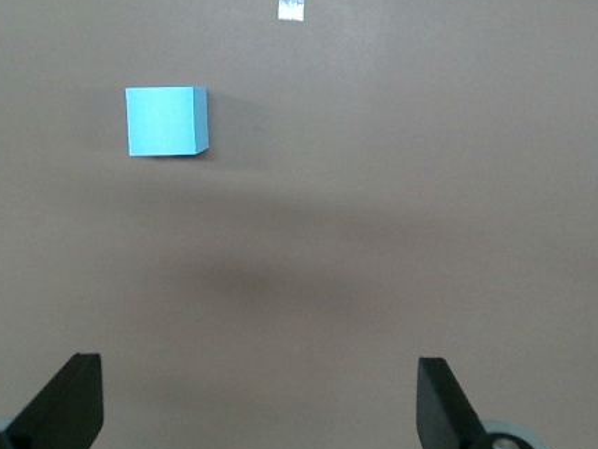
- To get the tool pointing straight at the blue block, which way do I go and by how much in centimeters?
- Left 10.3 centimetres / up 7.7 centimetres
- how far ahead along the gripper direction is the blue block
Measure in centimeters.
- Roughly 31.5 centimetres
